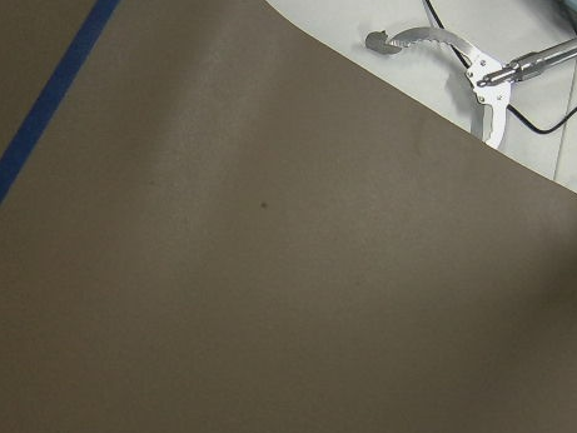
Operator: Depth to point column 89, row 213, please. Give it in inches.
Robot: 11.4 inches
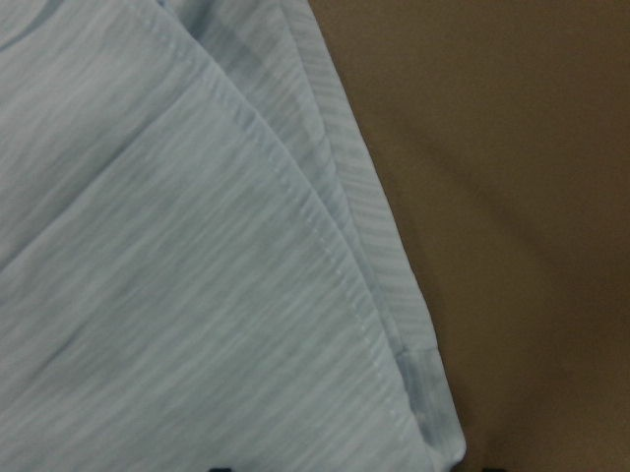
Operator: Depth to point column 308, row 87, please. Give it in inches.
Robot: 6.0 inches
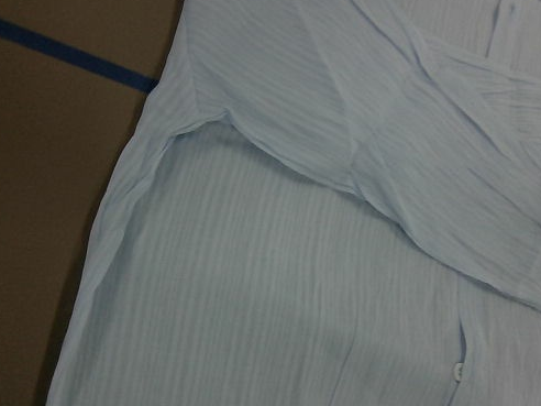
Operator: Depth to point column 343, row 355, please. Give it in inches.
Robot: 12.6 inches
